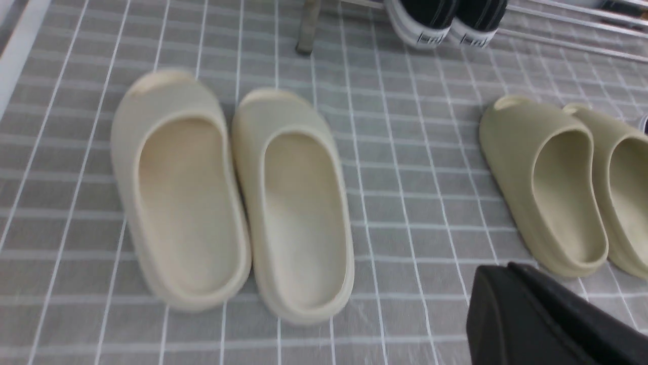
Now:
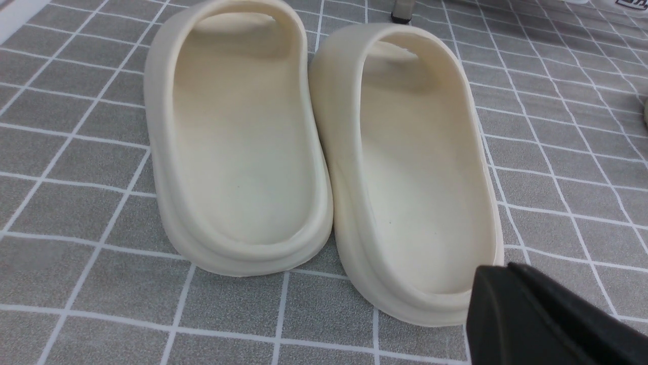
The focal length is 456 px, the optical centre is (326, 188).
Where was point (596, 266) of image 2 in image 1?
[417, 263]
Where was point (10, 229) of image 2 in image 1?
[51, 296]
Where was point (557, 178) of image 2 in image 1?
[404, 197]
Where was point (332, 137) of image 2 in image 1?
[247, 202]
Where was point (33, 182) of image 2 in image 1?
[55, 260]
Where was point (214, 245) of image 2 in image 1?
[180, 297]
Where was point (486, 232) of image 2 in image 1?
[342, 261]
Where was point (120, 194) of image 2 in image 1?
[113, 261]
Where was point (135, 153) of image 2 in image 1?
[116, 222]
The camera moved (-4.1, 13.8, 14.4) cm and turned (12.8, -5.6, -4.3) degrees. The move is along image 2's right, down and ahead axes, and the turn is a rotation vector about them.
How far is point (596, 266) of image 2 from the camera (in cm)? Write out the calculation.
Match in image 1: (417, 263)
Lens distortion: small
With the camera's turn undone = (417, 263) rotated by (-12.8, 5.6, 4.3) degrees = (462, 386)
Shift in x = 462 − 596 = -134 px
Pixels from centre = 462 − 326 = 136 px
Depth = (focal length × move right − pixels from centre × move ahead) ÷ shift = (456 × (-4.1) − 136 × 14.4) ÷ (-134) = (-1869.6 − 1958.4) ÷ (-134) = -3828 ÷ (-134) = 28.6 cm
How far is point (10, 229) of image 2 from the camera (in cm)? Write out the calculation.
Match in image 1: (51, 296)
Lens distortion: small
With the camera's turn undone = (51, 296) rotated by (-12.8, 5.6, 4.3) degrees = (80, 381)
Shift in y = 381 − 229 = 152 px
Pixels from centre = 381 − 188 = 193 px
Depth = (focal length × move down − pixels from centre × move ahead) ÷ shift = (456 × 13.8 − 193 × 14.4) ÷ 152 = (6292.8 − 2779.2) ÷ 152 = 3513.6 ÷ 152 = 23.1 cm
